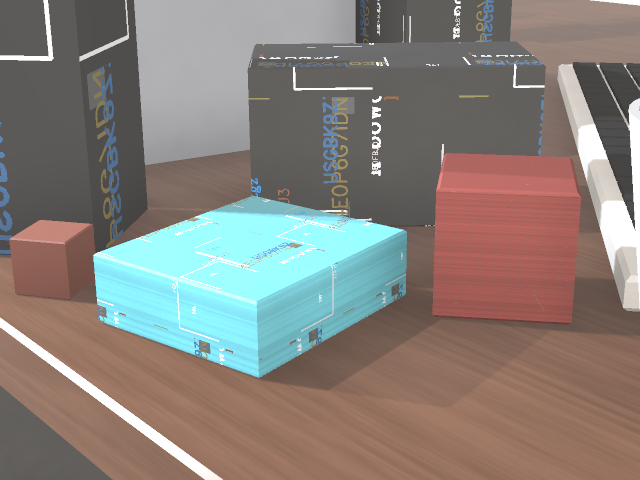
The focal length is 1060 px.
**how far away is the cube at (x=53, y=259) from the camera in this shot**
39 cm

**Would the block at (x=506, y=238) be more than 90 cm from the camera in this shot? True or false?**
false

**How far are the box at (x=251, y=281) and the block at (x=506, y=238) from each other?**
9 cm

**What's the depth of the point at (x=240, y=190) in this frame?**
53 cm

